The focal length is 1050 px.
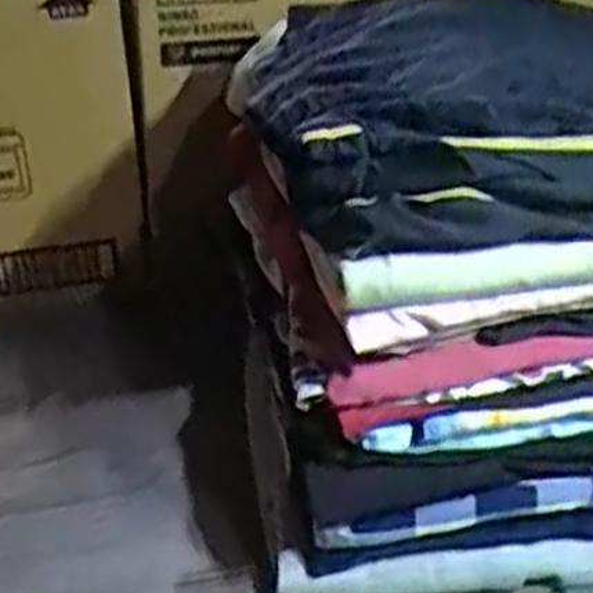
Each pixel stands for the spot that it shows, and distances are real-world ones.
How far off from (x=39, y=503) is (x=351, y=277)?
1.062 feet

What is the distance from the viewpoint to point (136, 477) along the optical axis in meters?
0.74

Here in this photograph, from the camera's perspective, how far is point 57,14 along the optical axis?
0.76m

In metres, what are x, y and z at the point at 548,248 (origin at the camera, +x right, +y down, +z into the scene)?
(0.129, -0.025, 0.538)

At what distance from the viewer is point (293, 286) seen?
0.63m

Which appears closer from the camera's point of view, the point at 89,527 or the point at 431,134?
the point at 431,134

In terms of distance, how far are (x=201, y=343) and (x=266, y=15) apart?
0.938 ft

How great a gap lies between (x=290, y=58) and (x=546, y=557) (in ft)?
1.16

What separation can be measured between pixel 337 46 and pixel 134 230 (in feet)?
1.07

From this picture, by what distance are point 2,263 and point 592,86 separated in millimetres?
511

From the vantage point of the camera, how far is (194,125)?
845 millimetres

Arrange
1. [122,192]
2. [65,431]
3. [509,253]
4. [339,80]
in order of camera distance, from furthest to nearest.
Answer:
[122,192] > [65,431] > [339,80] > [509,253]

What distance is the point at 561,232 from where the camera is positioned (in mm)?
537

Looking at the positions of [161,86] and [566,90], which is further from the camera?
[161,86]

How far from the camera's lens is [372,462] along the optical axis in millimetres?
598

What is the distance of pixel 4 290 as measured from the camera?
2.947 ft

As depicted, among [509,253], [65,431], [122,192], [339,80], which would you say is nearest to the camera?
[509,253]

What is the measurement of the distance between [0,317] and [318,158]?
476 mm

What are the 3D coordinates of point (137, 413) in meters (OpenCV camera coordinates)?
(-0.121, 0.089, 0.798)

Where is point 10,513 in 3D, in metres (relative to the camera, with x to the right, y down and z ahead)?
(-0.196, 0.148, 0.716)

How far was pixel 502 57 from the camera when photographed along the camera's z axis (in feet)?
1.94

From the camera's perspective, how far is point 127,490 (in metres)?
0.73

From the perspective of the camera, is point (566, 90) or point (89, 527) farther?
point (89, 527)
